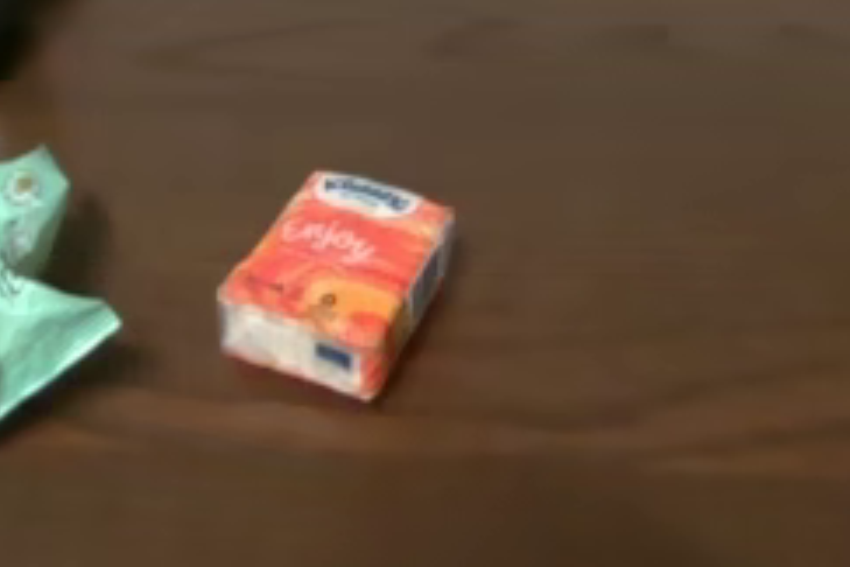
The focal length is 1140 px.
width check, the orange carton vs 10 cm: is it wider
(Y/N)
N.

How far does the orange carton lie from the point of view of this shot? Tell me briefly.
33.1 cm, roughly.

